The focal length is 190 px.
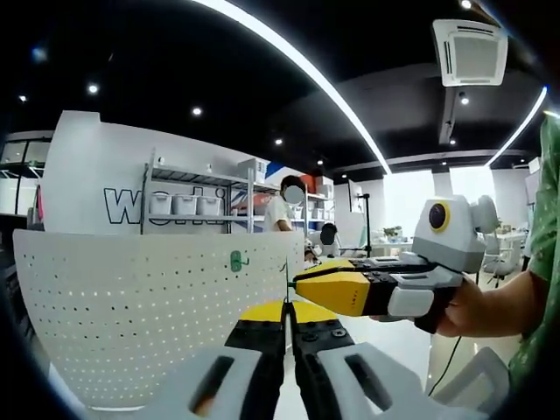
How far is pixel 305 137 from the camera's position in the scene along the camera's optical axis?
11.640 ft

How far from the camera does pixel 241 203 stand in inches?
123.73

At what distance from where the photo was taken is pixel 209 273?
0.310 meters

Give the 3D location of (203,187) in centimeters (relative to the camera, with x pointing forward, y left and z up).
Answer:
(276.8, 131.4, 43.1)

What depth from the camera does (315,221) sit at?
14.440ft

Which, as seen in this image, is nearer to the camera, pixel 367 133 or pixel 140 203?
pixel 140 203

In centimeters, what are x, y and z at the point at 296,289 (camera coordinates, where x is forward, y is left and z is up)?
(11.8, -0.8, -5.1)

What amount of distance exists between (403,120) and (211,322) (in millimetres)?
3836

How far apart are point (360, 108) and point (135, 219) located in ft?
12.207

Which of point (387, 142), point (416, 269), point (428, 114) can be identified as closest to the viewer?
point (416, 269)

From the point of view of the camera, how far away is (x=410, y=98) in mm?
1944

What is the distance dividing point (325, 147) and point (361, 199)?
218.2cm

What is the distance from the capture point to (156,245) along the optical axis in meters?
0.238

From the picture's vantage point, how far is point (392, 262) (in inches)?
5.53

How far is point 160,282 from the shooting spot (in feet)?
0.775

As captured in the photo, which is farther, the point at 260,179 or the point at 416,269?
the point at 260,179

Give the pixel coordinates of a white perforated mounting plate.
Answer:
(131, 316)

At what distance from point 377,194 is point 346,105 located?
12.846 ft
